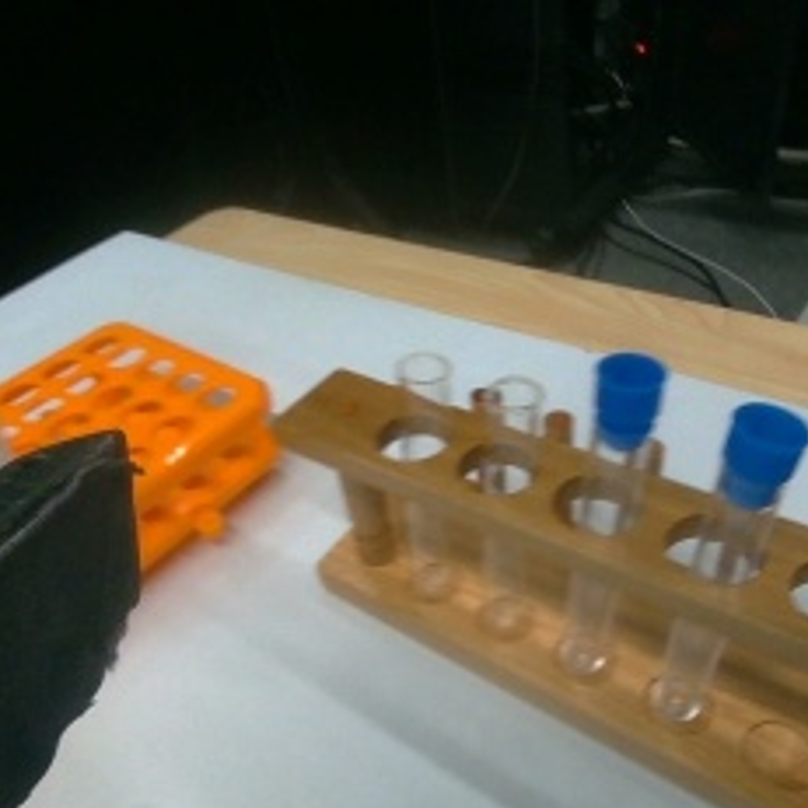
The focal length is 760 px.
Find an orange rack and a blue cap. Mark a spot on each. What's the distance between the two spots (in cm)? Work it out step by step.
Orange rack: pixel (127, 383), depth ≈ 34.2 cm
Blue cap: pixel (631, 376), depth ≈ 17.3 cm
Offset across the image ≈ 18.0 cm
Depth offset = 34.2 − 17.3 = 16.9 cm
Total distance = √(offset across the image² + depth offset²) = √(18.0² + 16.9²) = 24.7 cm
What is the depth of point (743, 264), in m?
1.652
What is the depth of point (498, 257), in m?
1.705
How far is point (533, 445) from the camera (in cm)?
20.4
